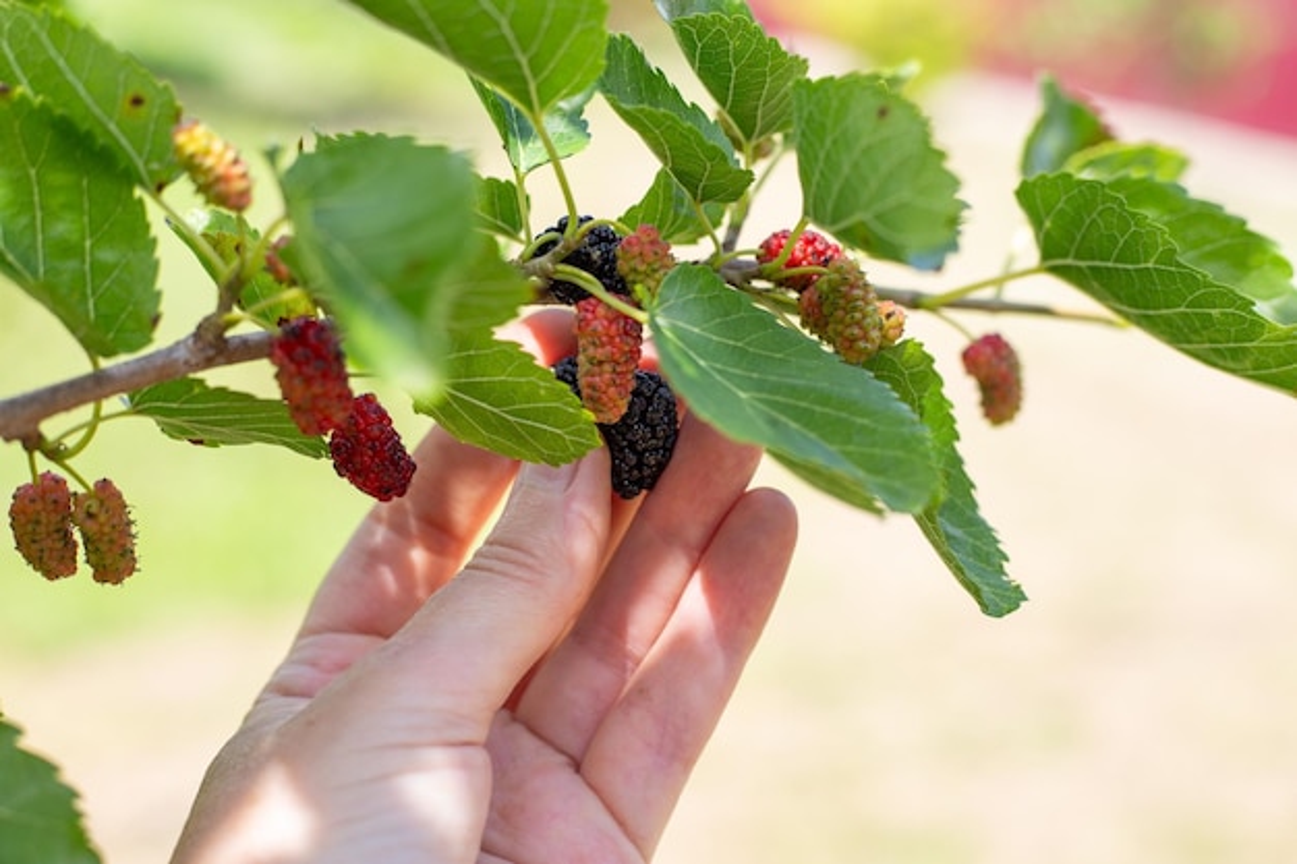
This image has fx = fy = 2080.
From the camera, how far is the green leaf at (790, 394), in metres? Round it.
Somewhere near 0.34 metres.
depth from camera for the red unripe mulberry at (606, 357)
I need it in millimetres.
Depth: 378 millimetres.
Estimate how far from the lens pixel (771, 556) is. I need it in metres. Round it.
It's 0.53 metres away.
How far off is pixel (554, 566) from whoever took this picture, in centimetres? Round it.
Somewhere near 44 centimetres.
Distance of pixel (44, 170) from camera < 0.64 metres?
yes
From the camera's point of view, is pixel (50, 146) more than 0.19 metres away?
yes
